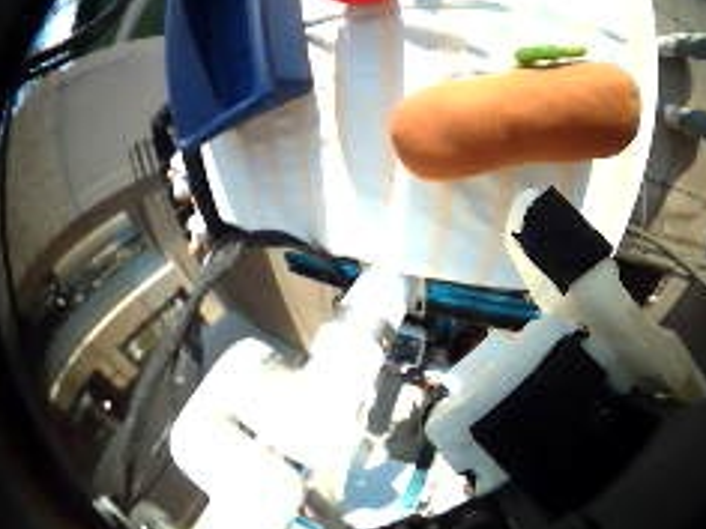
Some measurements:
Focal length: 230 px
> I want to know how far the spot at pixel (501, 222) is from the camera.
21 cm
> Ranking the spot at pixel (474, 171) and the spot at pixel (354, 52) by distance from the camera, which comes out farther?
the spot at pixel (354, 52)
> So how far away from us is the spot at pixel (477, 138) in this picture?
11 cm
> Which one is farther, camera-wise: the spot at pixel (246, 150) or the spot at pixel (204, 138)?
the spot at pixel (246, 150)
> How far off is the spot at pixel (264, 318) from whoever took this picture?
336 cm
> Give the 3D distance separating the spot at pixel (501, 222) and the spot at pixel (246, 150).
40 cm
